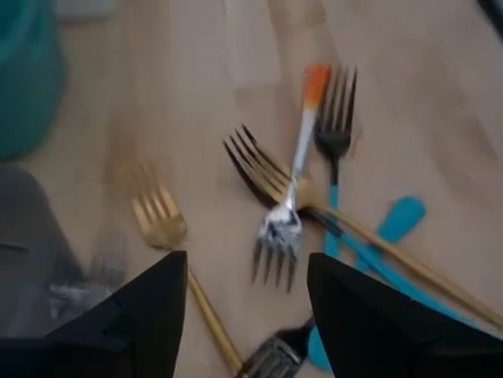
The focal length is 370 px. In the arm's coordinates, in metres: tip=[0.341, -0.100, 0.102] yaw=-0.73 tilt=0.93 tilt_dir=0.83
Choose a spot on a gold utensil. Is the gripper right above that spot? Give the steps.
Gold utensil: at (261, 167)
Spot straight below the gripper: (236, 351)
Offset right in the image ~ 0.019 m
Offset up in the image ~ 0.117 m
Image right, in the arm's axes = (cos(yaw), sin(yaw)) = (cos(-0.73), sin(-0.73)) = (0.745, -0.667)
Image up, in the arm's axes = (-sin(yaw), cos(yaw)) = (0.667, 0.745)
Move = offset right * image right + offset up * image up = 0.019 * (0.745, -0.667) + 0.117 * (0.667, 0.745) = (0.092, 0.074) m
New position = tip + move = (0.341, -0.100) + (0.092, 0.074) = (0.433, -0.026) m
Distance to move = sqrt(0.092**2 + 0.074**2) = 0.118 m
Lined up (within 0.02 m)? 0.118 >= 0.02, so no
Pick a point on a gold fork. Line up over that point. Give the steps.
Gold fork: at (161, 220)
Spot straight below the gripper: (236, 351)
Offset right in the image ~ -0.046 m
Offset up in the image ~ 0.078 m
Image right, in the arm's axes = (cos(yaw), sin(yaw)) = (cos(-0.73), sin(-0.73)) = (0.745, -0.667)
Image up, in the arm's axes = (-sin(yaw), cos(yaw)) = (0.667, 0.745)
Move = offset right * image right + offset up * image up = -0.046 * (0.745, -0.667) + 0.078 * (0.667, 0.745) = (0.018, 0.089) m
New position = tip + move = (0.341, -0.100) + (0.018, 0.089) = (0.359, -0.011) m
Distance to move = sqrt(0.018**2 + 0.089**2) = 0.091 m
Lined up already (within 0.02 m)? 0.091 >= 0.02, so no
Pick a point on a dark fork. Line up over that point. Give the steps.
Dark fork: at (269, 369)
Spot straight below the gripper: (236, 351)
Offset right in the image ~ 0.017 m
Offset up in the image ~ -0.009 m
Image right, in the arm's axes = (cos(yaw), sin(yaw)) = (cos(-0.73), sin(-0.73)) = (0.745, -0.667)
Image up, in the arm's axes = (-sin(yaw), cos(yaw)) = (0.667, 0.745)
Move = offset right * image right + offset up * image up = 0.017 * (0.745, -0.667) + (-0.009) * (0.667, 0.745) = (0.007, -0.018) m
New position = tip + move = (0.341, -0.100) + (0.007, -0.018) = (0.348, -0.118) m
Distance to move = sqrt(0.007**2 + (-0.018)**2) = 0.019 m
Lined up already (within 0.02 m)? 0.019 < 0.02, so yes
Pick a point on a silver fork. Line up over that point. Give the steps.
Silver fork: at (280, 232)
Spot straight below the gripper: (236, 351)
Offset right in the image ~ 0.029 m
Offset up in the image ~ 0.070 m
Image right, in the arm's axes = (cos(yaw), sin(yaw)) = (cos(-0.73), sin(-0.73)) = (0.745, -0.667)
Image up, in the arm's axes = (-sin(yaw), cos(yaw)) = (0.667, 0.745)
Move = offset right * image right + offset up * image up = 0.029 * (0.745, -0.667) + 0.070 * (0.667, 0.745) = (0.068, 0.033) m
New position = tip + move = (0.341, -0.100) + (0.068, 0.033) = (0.409, -0.067) m
Distance to move = sqrt(0.068**2 + 0.033**2) = 0.076 m
Lined up already (within 0.02 m)? 0.076 >= 0.02, so no
